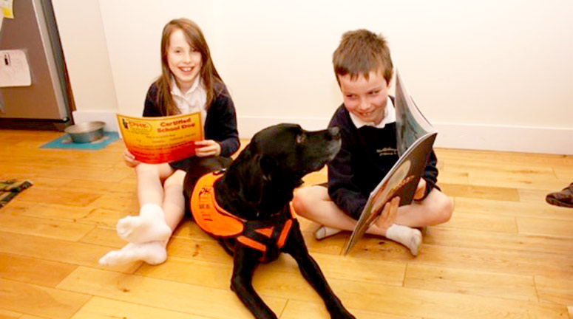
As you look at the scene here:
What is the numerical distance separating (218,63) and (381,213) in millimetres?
1401

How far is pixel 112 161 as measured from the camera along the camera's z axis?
217 centimetres

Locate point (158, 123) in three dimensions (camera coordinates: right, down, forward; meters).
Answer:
(-0.41, -0.11, 1.43)

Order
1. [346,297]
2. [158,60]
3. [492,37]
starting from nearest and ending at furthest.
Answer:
[346,297] < [492,37] < [158,60]

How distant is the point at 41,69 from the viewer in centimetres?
255

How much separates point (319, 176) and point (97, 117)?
58.2 inches

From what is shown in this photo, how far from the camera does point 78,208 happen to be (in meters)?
1.69

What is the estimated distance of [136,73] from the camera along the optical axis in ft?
7.73

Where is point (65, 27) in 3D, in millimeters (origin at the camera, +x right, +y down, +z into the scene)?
(-1212, -724, 2471)

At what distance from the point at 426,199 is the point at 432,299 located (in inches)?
12.9

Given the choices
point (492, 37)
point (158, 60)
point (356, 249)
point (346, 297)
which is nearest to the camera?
point (346, 297)

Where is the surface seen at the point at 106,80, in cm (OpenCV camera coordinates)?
(-103, -45, 257)

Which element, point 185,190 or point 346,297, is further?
point 185,190

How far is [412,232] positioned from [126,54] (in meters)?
1.74

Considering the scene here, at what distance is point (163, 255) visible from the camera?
1328 mm

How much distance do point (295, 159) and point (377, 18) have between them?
1.16 meters

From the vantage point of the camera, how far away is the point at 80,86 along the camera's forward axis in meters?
2.61

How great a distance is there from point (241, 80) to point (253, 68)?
10cm

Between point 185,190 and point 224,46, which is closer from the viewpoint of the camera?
point 185,190

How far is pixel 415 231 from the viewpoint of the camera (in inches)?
52.5

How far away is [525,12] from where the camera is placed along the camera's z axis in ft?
6.15

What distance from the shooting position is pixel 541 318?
1.05 metres

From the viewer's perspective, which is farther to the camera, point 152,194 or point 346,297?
point 152,194
